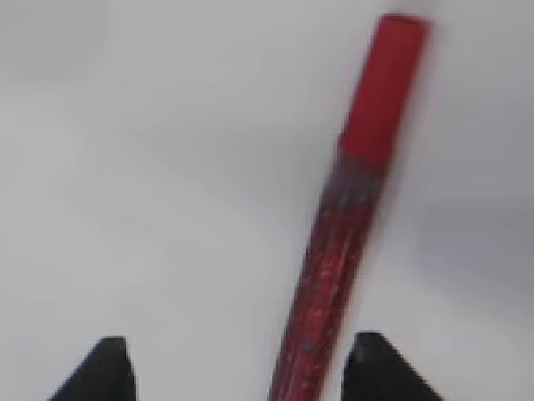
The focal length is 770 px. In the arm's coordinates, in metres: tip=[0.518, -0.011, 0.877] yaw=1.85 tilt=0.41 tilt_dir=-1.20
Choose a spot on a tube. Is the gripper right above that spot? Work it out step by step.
Tube: pixel (342, 242)
Going straight down, the gripper lands at: (352, 173)
Gap right in the picture ≈ -0.001 m
Gap up in the picture ≈ -0.018 m
Picture right, in the arm's axes = (cos(yaw), sin(yaw)) = (cos(1.85), sin(1.85)) = (-0.276, 0.961)
Picture up, in the arm's axes = (-sin(yaw), cos(yaw)) = (-0.961, -0.276)
Move = gap right × picture right + gap up × picture up = -0.001 × (-0.276, 0.961) + (-0.018) × (-0.961, -0.276) = (0.018, 0.004) m
Target = tip + move = (0.518, -0.011) + (0.018, 0.004) = (0.536, -0.007) m
Length of the move = √(0.018² + 0.004²) = 0.018 m
Lined up (within 0.02 m)? 0.018 < 0.02, so yes
